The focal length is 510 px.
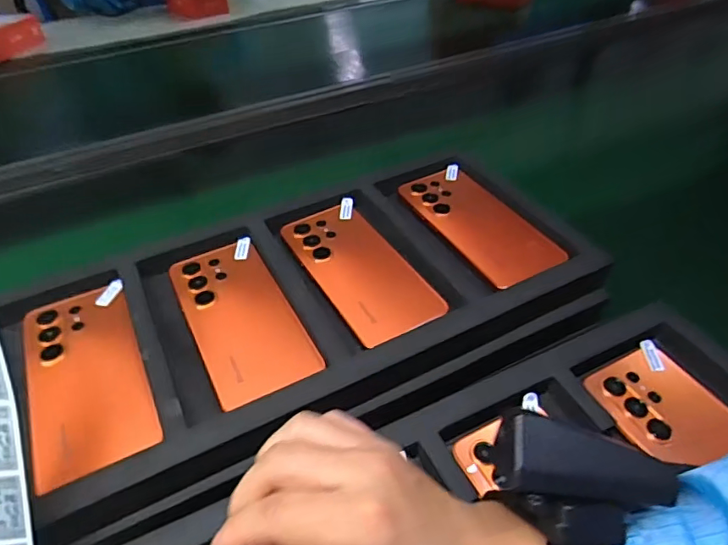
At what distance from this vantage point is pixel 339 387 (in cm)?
35.5

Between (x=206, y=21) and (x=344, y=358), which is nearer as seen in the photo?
(x=344, y=358)

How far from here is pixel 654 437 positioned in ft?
1.177

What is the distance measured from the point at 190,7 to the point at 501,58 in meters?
1.143

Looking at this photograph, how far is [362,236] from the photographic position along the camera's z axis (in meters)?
0.473

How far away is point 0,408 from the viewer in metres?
0.255

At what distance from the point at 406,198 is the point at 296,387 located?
9.23 inches

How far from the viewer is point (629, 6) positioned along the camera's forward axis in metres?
1.498

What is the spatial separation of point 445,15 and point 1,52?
1136 millimetres

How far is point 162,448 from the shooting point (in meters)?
0.321

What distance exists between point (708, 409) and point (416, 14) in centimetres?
166.6

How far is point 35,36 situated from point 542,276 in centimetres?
123.3

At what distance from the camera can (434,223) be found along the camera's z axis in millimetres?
484

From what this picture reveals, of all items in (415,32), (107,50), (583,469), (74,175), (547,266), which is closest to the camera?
(583,469)

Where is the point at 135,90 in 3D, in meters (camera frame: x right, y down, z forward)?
(-0.648, -0.518, 1.460)

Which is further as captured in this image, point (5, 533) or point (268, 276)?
point (268, 276)

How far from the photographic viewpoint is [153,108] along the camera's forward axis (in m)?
1.495

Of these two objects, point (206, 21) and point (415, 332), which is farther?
point (206, 21)

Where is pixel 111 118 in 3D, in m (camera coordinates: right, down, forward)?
(-0.734, -0.446, 1.494)

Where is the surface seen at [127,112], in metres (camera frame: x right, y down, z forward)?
(-0.686, -0.465, 1.492)

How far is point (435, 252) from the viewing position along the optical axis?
45.5cm

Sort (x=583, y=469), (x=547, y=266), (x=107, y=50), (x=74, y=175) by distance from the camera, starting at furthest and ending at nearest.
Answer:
(x=107, y=50), (x=74, y=175), (x=547, y=266), (x=583, y=469)
